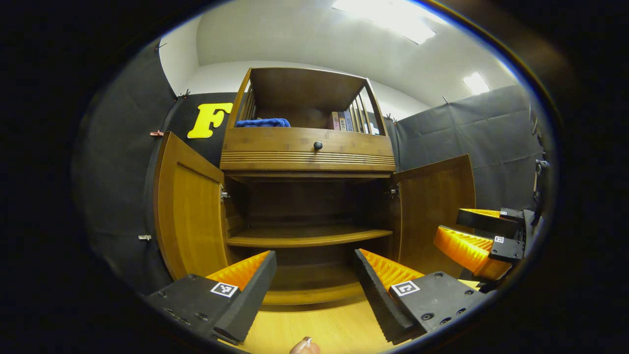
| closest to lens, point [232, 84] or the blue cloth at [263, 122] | the blue cloth at [263, 122] |
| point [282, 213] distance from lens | 738 millimetres |
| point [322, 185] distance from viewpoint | 784 millimetres |
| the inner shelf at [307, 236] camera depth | 485 millimetres |
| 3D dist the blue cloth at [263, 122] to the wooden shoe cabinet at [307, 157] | 217 millimetres |
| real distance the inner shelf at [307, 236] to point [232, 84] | 1438 millimetres |
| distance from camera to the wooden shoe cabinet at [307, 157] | 446 millimetres |
